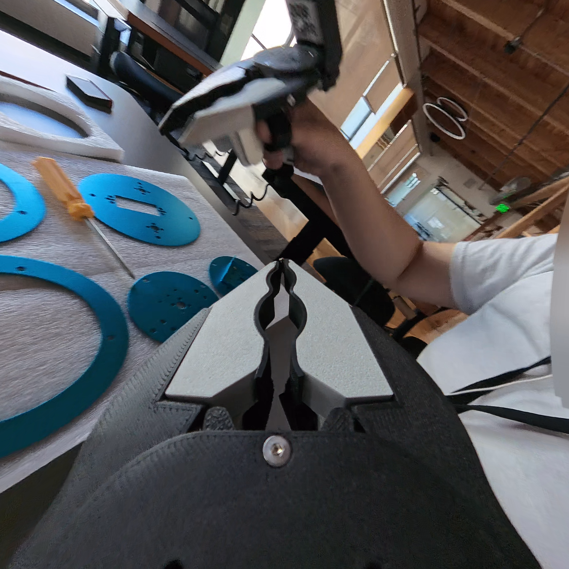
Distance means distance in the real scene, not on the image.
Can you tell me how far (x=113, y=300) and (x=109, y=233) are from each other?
7.9 cm

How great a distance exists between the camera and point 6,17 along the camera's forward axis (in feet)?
6.207

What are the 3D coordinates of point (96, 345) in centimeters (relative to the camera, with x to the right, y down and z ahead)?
(-12.0, 3.9, 15.2)

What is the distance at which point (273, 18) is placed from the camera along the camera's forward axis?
327.6 cm

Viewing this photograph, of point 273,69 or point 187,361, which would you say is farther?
point 273,69

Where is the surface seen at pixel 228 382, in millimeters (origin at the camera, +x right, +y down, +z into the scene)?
(-16, 28, 68)

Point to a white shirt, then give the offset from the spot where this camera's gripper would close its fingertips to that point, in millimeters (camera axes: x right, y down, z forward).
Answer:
(508, 323), offset (255, 59, 119)

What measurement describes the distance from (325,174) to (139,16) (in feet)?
4.221

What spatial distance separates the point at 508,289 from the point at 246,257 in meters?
0.343

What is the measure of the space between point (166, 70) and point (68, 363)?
147.0 cm

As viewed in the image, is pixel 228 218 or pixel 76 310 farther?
pixel 228 218

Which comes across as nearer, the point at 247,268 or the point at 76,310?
the point at 76,310

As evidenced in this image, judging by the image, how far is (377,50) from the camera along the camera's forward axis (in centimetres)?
455.6

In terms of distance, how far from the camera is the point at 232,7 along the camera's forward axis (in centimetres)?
241.5

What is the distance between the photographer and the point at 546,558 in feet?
0.528

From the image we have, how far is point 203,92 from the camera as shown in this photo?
0.694 feet

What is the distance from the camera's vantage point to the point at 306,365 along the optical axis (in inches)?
2.86

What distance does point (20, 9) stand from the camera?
188.2 cm
